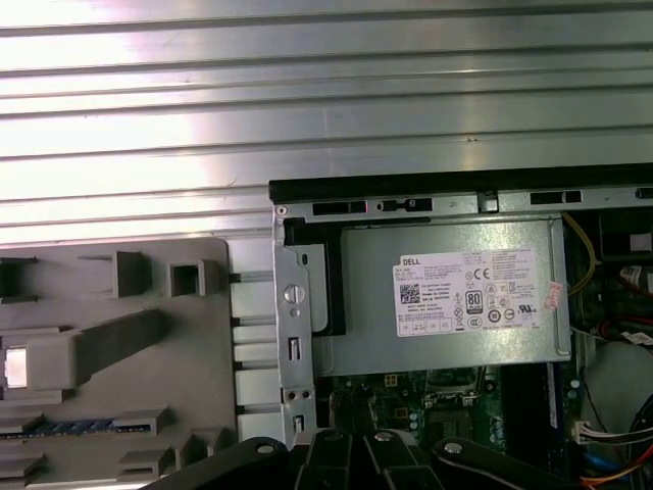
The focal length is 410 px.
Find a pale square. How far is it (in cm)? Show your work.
Position in the image: (15, 366)
Opposite edges: (14, 348), (16, 387)
Size in the image = √((16 − 14)² + (387 − 348)²) = 39 px
True size ≈ 3.3 cm
Distance = focal length × true size / size in the image = 410 × 3.3 / 39 = 34.7 cm
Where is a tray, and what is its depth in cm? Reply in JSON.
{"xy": [194, 408], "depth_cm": 36.0}
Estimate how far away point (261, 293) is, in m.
0.37
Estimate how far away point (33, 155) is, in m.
0.37
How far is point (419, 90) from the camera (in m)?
0.38
